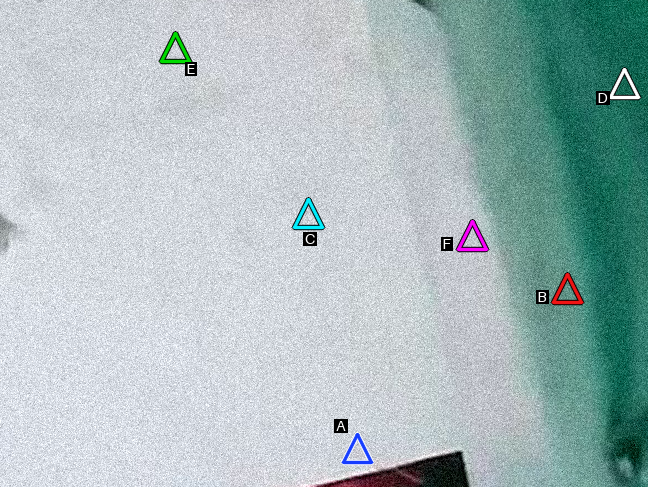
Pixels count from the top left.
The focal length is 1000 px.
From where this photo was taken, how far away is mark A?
49.8 centimetres.
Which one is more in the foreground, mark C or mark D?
Mark D.
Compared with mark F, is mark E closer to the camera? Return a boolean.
True
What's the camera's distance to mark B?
9.3 centimetres.
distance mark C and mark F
6.2 centimetres.
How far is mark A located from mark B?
41.7 centimetres.
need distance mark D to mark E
23.3 centimetres.
